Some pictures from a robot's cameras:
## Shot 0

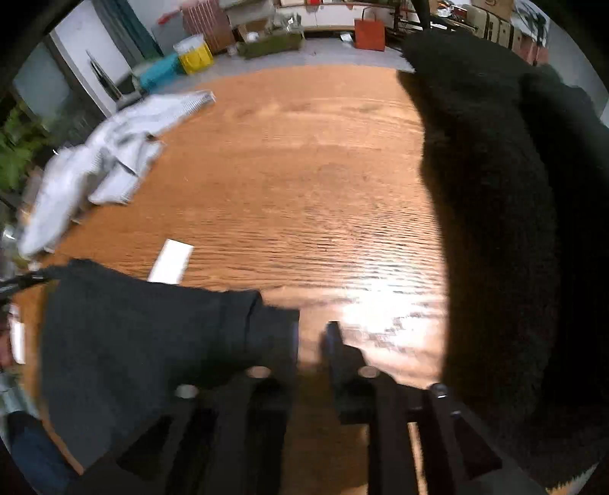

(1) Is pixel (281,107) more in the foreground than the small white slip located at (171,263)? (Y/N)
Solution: N
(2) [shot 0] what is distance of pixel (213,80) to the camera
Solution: about 12 inches
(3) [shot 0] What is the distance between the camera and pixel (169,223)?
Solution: about 8 inches
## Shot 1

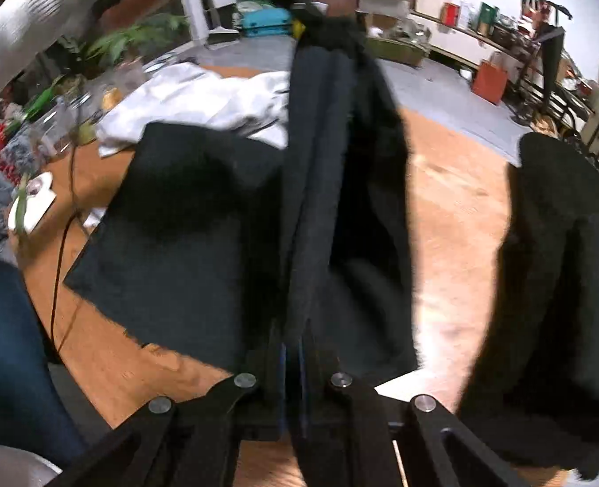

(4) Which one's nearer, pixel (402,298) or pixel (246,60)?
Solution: pixel (402,298)
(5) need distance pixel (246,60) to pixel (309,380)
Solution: about 84 inches
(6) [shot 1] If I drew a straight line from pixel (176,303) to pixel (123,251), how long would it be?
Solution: about 5 inches
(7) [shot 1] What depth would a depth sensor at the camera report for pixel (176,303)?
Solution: about 11 inches
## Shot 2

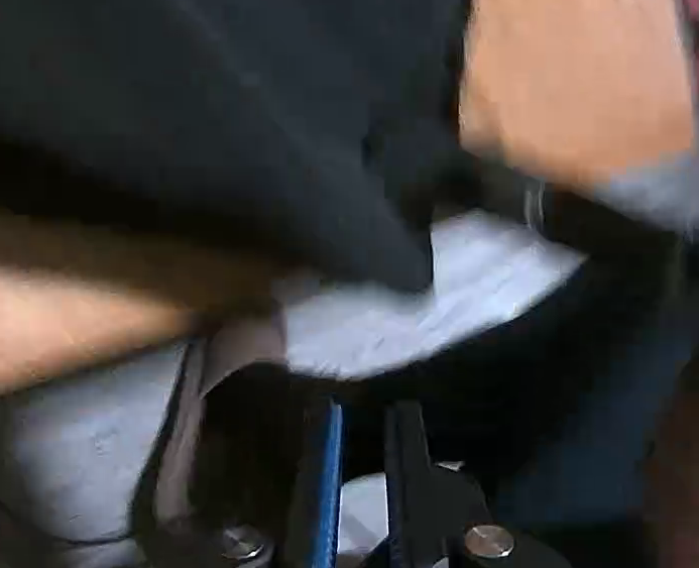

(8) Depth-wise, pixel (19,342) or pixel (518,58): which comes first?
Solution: pixel (19,342)
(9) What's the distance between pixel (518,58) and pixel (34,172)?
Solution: about 12 inches
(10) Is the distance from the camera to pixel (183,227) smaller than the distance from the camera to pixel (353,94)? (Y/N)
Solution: Y
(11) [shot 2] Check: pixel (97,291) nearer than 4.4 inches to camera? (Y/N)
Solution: N
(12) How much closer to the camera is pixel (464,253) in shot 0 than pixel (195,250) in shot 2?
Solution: 2 inches
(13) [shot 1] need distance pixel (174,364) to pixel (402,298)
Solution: about 10 inches
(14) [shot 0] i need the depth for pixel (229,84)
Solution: about 11 inches
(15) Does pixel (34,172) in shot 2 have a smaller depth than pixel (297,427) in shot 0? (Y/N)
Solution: N
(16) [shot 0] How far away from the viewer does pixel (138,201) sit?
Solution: about 9 inches
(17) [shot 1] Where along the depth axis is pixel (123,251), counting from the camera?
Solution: about 13 inches
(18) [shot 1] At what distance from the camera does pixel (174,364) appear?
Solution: about 10 inches
